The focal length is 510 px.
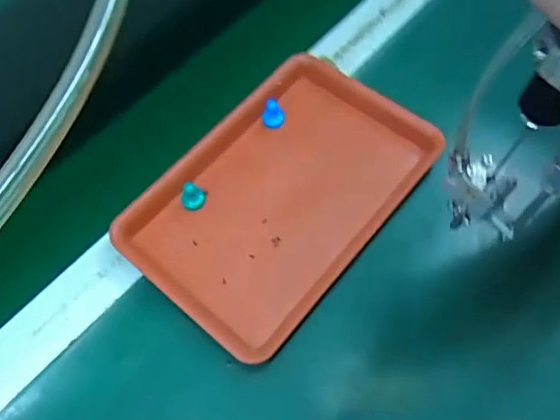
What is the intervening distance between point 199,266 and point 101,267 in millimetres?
76

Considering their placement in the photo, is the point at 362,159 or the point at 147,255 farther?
the point at 362,159

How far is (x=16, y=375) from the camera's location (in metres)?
0.36

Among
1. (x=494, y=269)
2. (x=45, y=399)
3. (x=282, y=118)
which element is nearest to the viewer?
(x=45, y=399)

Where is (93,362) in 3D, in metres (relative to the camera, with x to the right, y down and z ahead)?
(-0.131, 0.107, 0.356)

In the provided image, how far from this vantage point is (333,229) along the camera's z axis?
39.9 centimetres

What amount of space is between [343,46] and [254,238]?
214 millimetres

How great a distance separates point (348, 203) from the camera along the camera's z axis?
405 mm

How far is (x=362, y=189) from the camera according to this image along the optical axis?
409 millimetres

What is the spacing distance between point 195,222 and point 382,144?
0.17 meters

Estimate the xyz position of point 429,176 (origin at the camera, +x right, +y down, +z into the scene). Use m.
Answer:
(0.117, -0.026, 0.397)

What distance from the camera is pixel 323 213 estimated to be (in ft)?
1.32

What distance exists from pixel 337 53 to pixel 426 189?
0.557ft

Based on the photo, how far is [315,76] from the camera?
17.50 inches

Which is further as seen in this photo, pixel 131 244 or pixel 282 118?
pixel 282 118

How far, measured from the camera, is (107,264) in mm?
389

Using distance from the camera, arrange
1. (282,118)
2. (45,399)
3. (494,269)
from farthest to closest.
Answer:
(282,118)
(494,269)
(45,399)

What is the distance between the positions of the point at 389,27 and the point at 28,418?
44.7 cm

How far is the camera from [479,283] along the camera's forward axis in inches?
15.16

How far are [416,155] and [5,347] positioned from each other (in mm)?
346

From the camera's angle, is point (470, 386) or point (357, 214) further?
point (357, 214)

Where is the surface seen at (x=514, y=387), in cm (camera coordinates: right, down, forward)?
(16.0, 12.2, 35.1)

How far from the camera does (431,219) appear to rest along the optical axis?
1.271 ft
